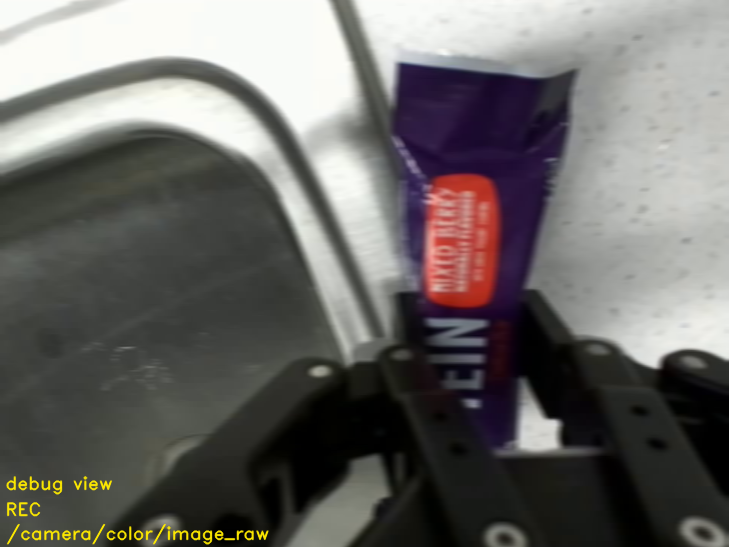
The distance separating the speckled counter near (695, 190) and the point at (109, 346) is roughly 365 mm.
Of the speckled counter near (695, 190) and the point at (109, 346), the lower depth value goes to the speckled counter near (695, 190).
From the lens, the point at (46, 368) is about 403 mm away.
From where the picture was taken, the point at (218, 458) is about 95 mm away.
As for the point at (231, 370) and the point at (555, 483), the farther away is the point at (231, 370).
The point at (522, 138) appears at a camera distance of 137 mm.
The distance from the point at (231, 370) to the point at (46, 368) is 135 mm.
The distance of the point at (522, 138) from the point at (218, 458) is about 100 mm.
